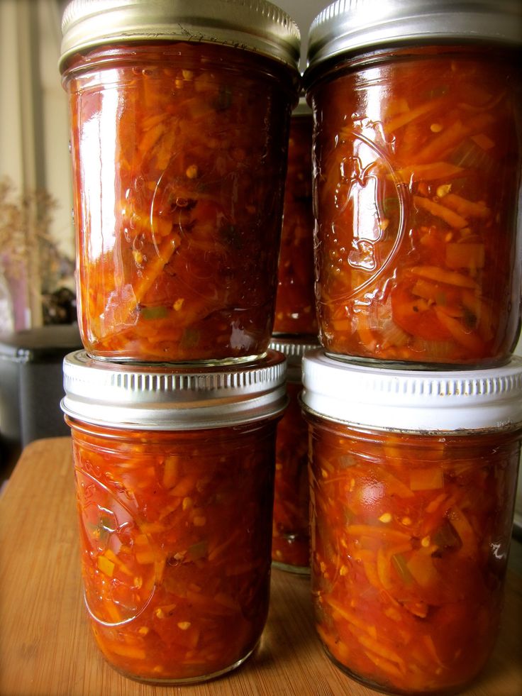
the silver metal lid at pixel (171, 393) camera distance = 27 cm
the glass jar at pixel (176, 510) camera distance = 27 cm
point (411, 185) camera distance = 26 cm
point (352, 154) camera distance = 27 cm
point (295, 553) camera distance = 35 cm
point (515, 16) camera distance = 25 cm
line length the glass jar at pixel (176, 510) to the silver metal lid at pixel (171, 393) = 4 cm
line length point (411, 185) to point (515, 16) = 6 cm
